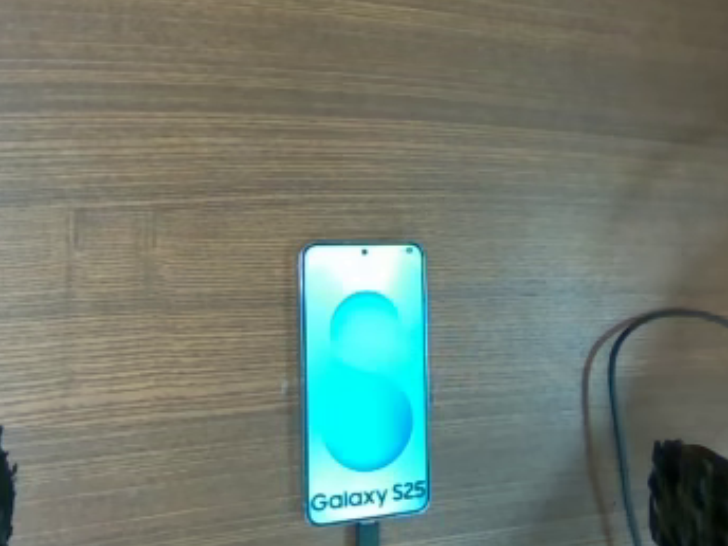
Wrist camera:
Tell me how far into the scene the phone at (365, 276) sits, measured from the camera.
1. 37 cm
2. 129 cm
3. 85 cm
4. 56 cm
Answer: 1
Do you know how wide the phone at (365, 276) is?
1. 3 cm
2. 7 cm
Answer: 2
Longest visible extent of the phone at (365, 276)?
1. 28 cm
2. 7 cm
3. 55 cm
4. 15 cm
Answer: 4
